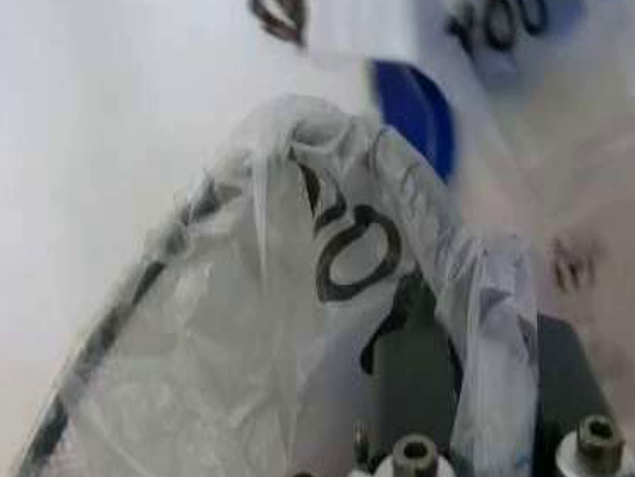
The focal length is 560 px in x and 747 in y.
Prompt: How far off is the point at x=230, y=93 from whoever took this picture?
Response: around 19.5 inches

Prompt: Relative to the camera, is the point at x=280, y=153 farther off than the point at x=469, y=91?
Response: nope

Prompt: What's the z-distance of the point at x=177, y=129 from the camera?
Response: around 20.8 inches

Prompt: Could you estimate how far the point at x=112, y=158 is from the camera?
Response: around 22.6 inches

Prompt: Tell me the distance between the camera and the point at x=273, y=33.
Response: around 18.3 inches

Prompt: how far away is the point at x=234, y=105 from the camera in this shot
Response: around 19.5 inches

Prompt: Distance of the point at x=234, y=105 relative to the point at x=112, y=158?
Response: around 5.9 inches

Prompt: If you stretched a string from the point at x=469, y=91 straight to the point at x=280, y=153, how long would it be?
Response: around 7.5 inches

